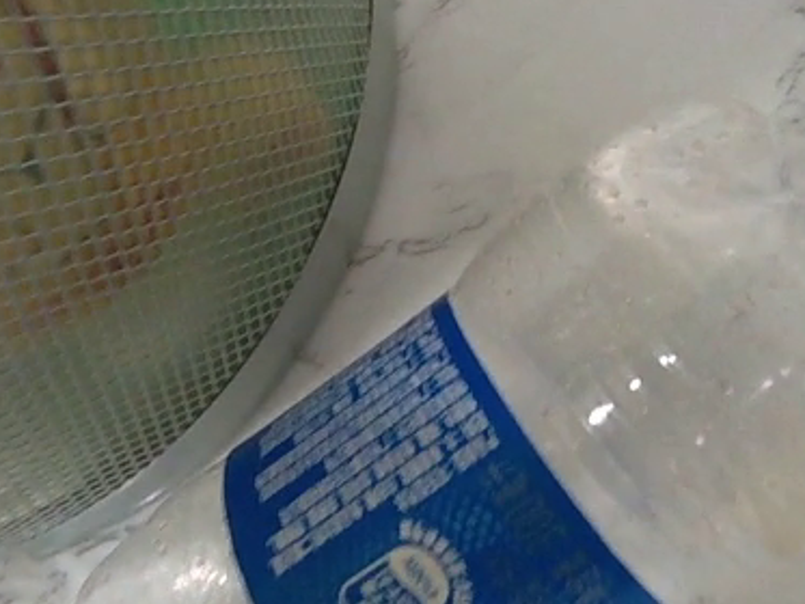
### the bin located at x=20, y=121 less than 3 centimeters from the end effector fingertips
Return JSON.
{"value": false}

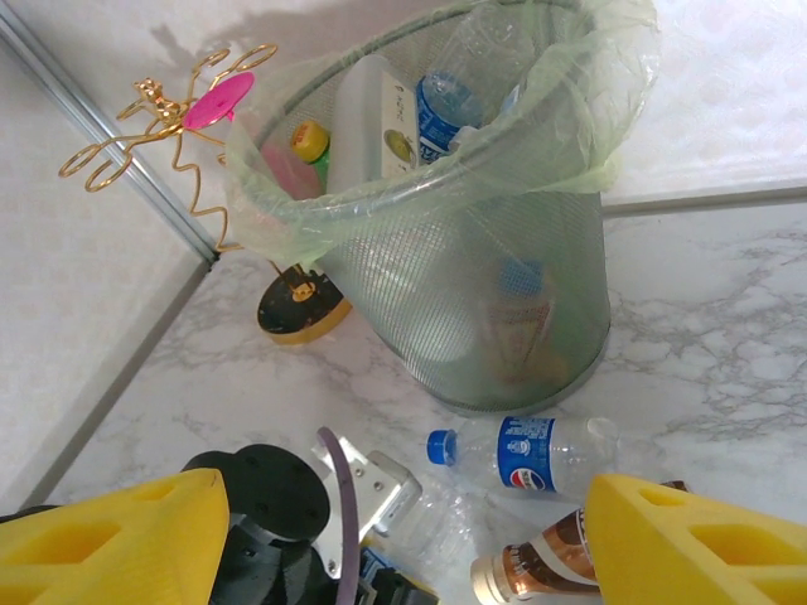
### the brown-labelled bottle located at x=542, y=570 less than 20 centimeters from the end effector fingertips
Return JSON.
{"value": false}

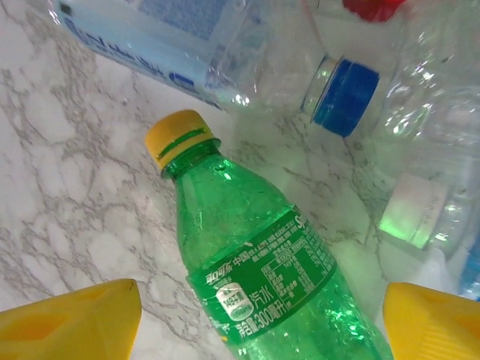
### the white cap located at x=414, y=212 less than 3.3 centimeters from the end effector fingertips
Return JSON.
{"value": false}

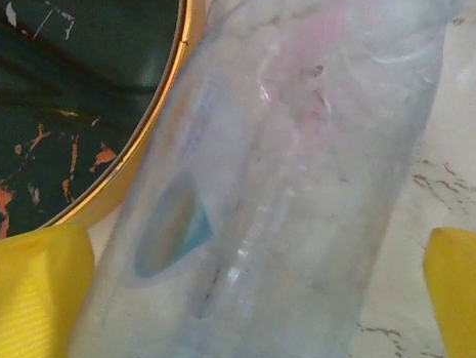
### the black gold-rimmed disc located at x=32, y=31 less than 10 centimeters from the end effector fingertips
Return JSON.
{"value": true}

